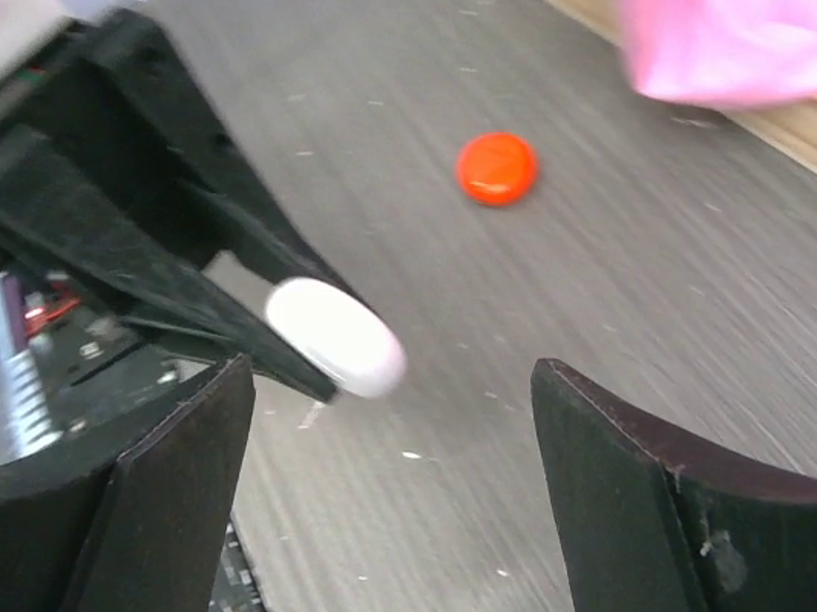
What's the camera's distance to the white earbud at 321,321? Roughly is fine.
187 mm.
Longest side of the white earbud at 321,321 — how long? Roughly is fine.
50 mm.
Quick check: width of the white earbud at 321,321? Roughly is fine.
24 mm.
